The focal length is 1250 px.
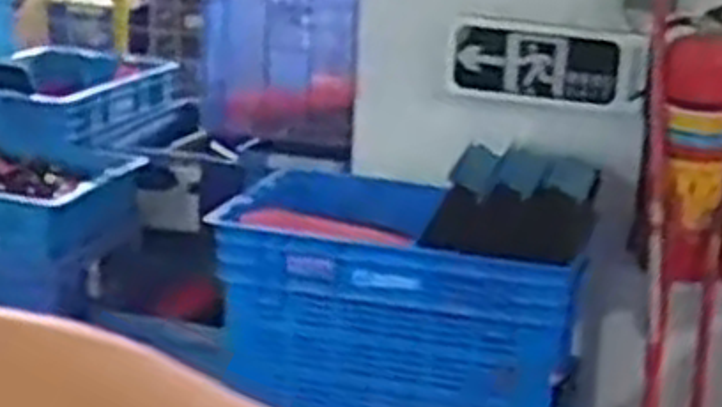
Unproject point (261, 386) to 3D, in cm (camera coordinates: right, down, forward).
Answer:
(-15.9, 29.1, 199.3)

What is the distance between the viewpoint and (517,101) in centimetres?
201.4

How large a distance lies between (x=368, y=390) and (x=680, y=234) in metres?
0.544

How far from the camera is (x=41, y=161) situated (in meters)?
2.892

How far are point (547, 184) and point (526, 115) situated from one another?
0.199 meters

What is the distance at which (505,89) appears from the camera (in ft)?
6.552

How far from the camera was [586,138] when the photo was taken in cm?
209.2

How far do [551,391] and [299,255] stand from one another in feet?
1.411

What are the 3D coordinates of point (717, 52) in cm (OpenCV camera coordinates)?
(50.1, -21.3, 173.9)

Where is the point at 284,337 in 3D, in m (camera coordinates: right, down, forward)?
(-0.121, 0.210, 1.967)

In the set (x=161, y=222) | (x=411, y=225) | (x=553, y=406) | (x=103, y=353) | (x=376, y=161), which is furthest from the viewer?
(x=161, y=222)

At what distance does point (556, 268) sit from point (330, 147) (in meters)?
0.986

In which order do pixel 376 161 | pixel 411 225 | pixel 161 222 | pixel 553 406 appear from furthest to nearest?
pixel 161 222 → pixel 376 161 → pixel 411 225 → pixel 553 406

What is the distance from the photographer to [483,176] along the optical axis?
1853 millimetres

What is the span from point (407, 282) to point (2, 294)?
1.185m

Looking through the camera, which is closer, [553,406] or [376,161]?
[553,406]

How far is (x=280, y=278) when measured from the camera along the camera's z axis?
1918mm

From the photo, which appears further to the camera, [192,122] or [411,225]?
[192,122]

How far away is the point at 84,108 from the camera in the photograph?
112.45 inches

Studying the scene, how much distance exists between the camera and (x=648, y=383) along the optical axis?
2.020 m

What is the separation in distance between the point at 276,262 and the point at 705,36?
0.714 metres

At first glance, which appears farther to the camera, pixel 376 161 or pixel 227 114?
pixel 227 114

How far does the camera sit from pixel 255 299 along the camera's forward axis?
195.6 cm
